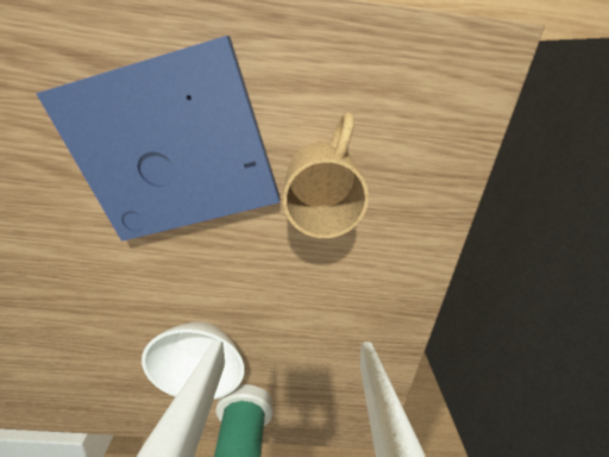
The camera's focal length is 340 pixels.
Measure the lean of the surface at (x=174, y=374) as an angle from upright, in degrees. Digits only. 33
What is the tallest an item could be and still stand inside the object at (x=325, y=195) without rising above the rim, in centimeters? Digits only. 6.7
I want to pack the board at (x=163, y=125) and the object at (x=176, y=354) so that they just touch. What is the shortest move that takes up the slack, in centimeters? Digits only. 12.4
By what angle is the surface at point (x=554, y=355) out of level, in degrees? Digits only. 90
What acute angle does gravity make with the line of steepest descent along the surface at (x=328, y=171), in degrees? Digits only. 90
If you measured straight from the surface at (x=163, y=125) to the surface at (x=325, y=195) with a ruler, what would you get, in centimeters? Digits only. 18.4
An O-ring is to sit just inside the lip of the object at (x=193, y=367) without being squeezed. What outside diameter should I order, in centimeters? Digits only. 12.5
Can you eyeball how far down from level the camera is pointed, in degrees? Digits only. 63
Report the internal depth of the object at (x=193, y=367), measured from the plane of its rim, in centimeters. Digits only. 4.5
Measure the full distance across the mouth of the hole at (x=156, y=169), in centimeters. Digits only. 3.8
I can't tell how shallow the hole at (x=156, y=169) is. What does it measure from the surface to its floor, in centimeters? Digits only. 0.6
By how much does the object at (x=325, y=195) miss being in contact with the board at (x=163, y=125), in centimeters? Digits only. 1.2
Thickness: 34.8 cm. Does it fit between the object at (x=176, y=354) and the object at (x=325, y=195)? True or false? false
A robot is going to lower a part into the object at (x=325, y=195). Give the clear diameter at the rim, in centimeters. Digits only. 7.5
